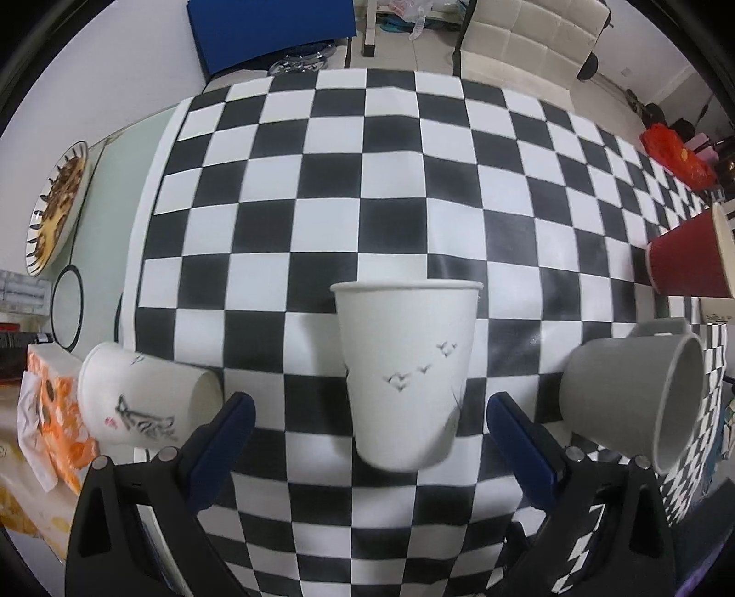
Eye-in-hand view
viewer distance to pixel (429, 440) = 12.2 centimeters.
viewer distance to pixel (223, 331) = 17.5 centimeters.
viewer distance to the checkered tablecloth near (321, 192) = 18.4 centimeters.
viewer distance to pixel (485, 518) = 16.5 centimeters.
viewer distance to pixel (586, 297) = 18.0 centimeters.
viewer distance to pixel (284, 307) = 17.7 centimeters.
